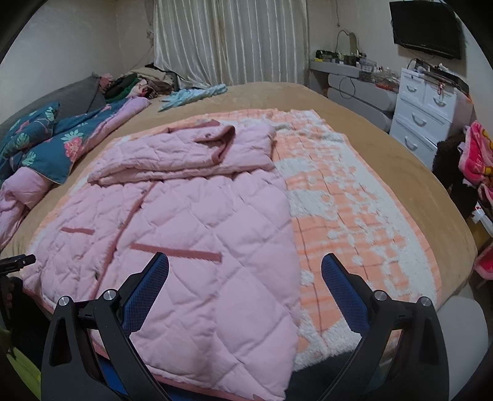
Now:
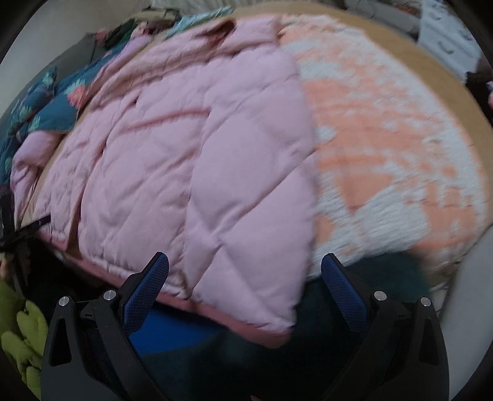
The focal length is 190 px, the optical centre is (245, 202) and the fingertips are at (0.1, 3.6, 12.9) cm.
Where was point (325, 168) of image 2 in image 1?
[304, 305]
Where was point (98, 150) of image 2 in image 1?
[109, 251]
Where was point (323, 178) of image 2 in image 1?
[303, 313]
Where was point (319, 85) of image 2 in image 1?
[305, 223]
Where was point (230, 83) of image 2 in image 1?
[237, 226]
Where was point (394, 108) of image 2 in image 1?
[364, 237]
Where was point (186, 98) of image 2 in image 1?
[198, 232]
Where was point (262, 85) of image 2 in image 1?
[263, 238]
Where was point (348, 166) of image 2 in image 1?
[318, 305]
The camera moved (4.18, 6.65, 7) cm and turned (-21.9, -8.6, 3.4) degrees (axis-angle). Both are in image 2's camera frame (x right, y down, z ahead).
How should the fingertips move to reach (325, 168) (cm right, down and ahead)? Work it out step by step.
Match in image 1: (304, 305)
Lens distortion: too large to triangulate
Estimated depth: about 14.0 cm
Right of the camera: about 6.4 cm
Down from the camera: about -2.7 cm
From the fingertips = (right, down, depth) - fingertips = (6.4, -2.7, 14.0) - (0.1, 3.6, 12.9) = (6.3, -6.3, 1.1) cm
Would the fingertips close on that exact spot? no
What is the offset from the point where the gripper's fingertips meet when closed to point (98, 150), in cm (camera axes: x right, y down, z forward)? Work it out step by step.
Match in image 1: (109, 251)
Lens distortion: too large to triangulate
Estimated depth: about 20.6 cm
Right of the camera: about -21.4 cm
Down from the camera: about -7.5 cm
From the fingertips = (right, down, depth) - fingertips = (-21.4, -7.5, 20.6) - (0.1, 3.6, 12.9) = (-21.5, -11.1, 7.7) cm
Would the fingertips close on that exact spot? no
